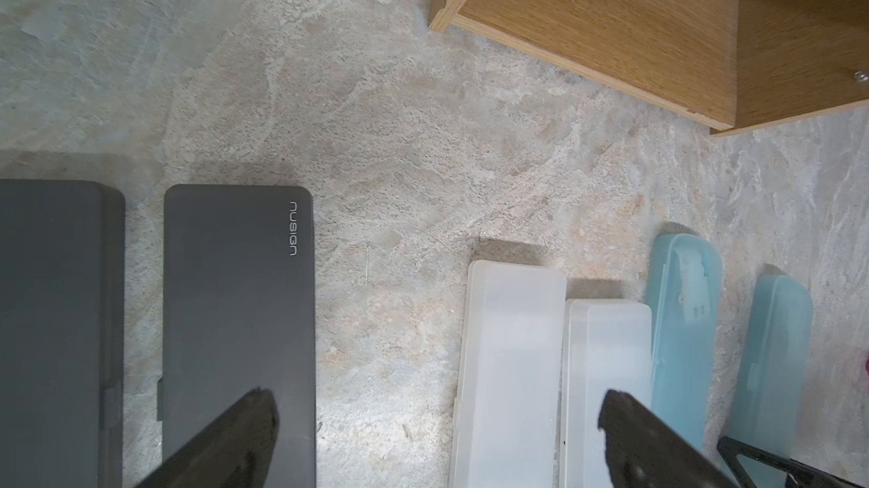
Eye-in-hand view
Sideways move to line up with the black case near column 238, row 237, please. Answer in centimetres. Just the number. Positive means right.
-10.1
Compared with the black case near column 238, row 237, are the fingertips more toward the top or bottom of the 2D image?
Bottom
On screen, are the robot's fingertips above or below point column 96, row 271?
Below
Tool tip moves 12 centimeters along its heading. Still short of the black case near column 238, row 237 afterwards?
No
